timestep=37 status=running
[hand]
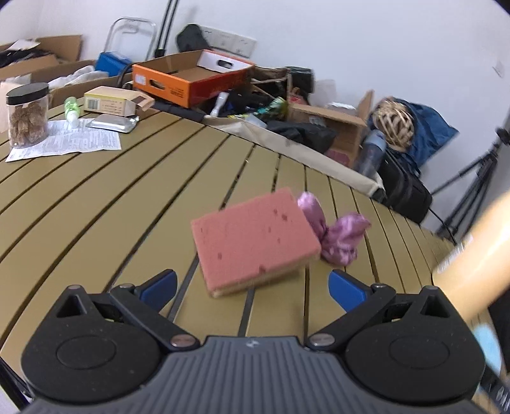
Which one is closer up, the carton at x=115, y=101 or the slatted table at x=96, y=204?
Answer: The slatted table.
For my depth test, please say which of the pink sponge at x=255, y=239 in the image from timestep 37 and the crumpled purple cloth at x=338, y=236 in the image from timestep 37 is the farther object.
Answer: The crumpled purple cloth.
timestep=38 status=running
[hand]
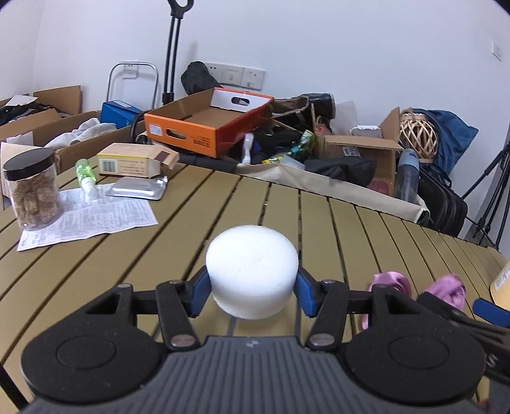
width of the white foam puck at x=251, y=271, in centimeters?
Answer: 5.1 cm.
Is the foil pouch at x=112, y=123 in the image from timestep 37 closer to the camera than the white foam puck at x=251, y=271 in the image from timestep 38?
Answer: No.
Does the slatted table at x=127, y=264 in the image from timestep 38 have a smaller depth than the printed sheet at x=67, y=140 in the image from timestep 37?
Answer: Yes.
